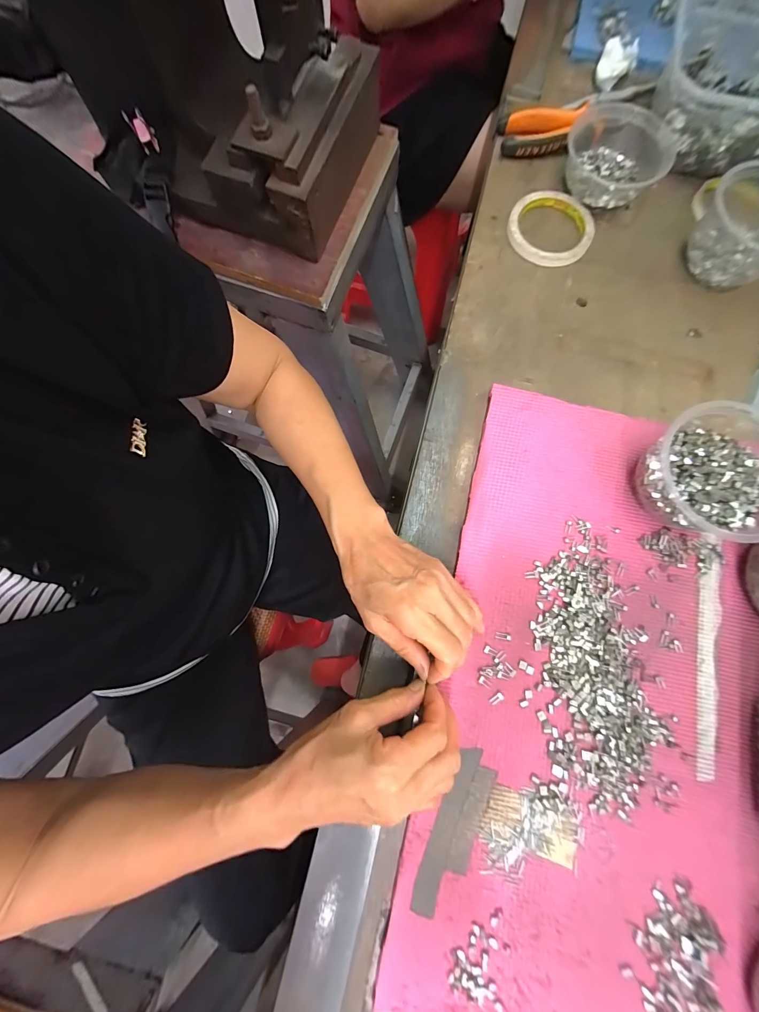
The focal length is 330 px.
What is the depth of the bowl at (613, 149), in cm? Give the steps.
Edges: (567, 153), (676, 153)
Physical span ≈ 12.9 cm
Span in pixels = 676 - 567 = 109 px
Depth = focal length * physical span / span in pixels = 330 * 12.9 / 109 = 39.1 cm
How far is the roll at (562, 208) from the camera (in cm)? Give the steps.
Edges: (506, 230), (595, 230)
Physical span ≈ 10.6 cm
Span in pixels = 595 - 506 = 89 px
Depth = focal length * physical span / span in pixels = 330 * 10.6 / 89 = 39.3 cm
